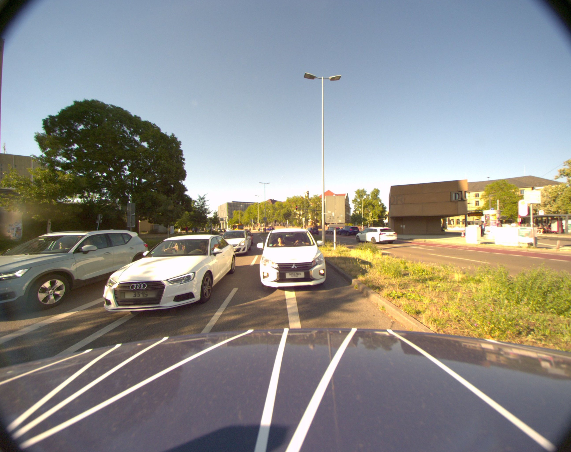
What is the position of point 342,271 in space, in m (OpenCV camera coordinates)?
(1.86, 1.42, 6.65)

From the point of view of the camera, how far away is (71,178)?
965 cm

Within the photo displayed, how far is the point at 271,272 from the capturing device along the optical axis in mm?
4689

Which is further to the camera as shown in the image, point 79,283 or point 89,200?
point 89,200

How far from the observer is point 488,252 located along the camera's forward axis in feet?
38.2

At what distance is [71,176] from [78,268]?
919 cm

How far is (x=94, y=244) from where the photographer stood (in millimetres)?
5739

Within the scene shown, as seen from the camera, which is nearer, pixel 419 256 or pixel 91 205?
pixel 419 256

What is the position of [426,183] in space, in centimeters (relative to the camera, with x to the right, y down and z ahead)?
(2004, -637, 2870)

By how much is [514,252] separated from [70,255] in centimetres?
1896

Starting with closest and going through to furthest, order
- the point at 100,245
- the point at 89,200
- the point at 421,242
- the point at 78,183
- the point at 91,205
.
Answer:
the point at 100,245, the point at 78,183, the point at 421,242, the point at 91,205, the point at 89,200

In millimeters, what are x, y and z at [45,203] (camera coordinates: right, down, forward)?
(-11360, -1143, 9436)

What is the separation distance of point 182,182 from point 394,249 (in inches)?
1419

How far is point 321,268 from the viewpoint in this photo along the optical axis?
16.0 ft

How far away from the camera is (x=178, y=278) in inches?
147

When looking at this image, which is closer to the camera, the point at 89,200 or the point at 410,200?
the point at 410,200

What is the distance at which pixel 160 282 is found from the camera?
11.7ft

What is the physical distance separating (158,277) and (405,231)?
36.6 m

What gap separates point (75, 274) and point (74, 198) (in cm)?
875

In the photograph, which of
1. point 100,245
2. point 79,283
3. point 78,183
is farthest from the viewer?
point 78,183

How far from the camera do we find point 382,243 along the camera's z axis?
54.8 feet

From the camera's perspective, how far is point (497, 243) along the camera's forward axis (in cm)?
1427

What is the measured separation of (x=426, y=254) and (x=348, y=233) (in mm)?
20405
